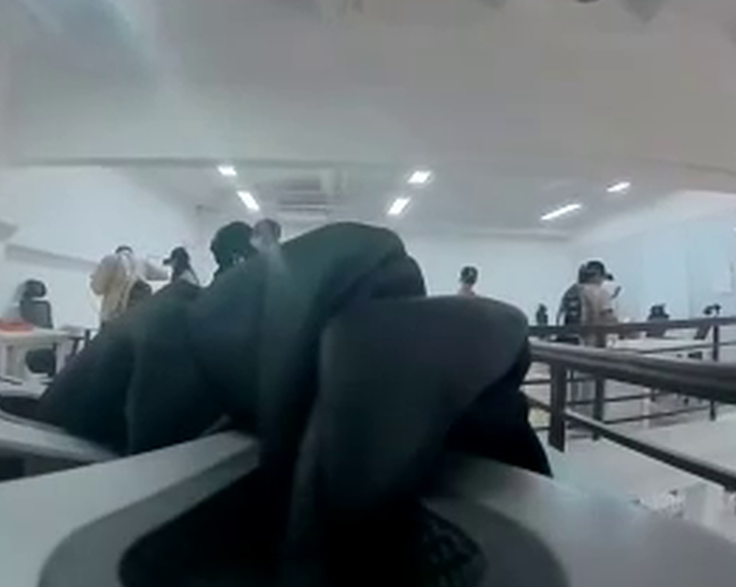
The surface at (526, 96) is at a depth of 3.26 metres.
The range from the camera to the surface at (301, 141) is 3.03 metres.
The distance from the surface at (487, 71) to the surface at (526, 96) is 0.40 metres.
